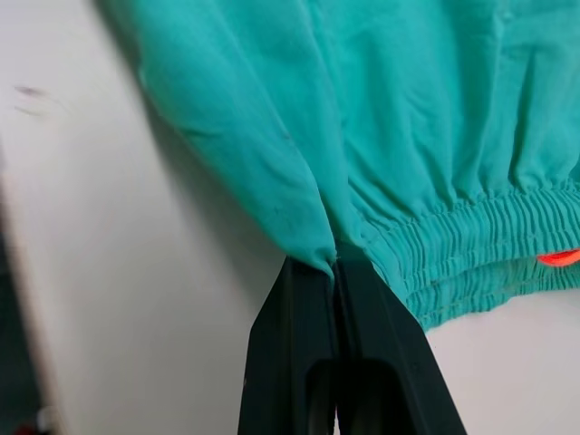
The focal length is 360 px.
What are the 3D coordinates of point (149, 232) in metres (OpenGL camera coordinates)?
(-0.042, -0.005, -0.111)

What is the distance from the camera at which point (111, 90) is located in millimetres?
109

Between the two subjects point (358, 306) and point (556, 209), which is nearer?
point (358, 306)

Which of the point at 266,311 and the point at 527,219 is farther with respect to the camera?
the point at 527,219

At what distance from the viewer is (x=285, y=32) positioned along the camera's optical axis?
91 mm

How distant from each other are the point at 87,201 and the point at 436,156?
0.109 meters

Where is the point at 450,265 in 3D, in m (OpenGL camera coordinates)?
(0.054, -0.016, -0.117)

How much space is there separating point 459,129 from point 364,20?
46 millimetres

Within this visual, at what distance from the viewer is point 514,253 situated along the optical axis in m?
0.122

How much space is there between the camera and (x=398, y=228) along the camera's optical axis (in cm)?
11.3

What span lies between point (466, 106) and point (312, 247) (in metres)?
0.082

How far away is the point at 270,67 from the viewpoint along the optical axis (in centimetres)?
9.2

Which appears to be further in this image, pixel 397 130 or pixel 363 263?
pixel 397 130

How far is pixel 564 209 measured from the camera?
123 millimetres

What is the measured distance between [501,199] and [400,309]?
82mm

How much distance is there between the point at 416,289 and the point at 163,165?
0.089 m

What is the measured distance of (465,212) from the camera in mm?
119

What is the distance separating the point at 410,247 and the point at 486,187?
37 mm

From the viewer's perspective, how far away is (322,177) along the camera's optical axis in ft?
0.304

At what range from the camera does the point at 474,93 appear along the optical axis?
117 millimetres

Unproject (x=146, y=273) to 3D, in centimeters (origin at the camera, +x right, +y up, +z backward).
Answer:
(-4.3, -1.7, -11.0)
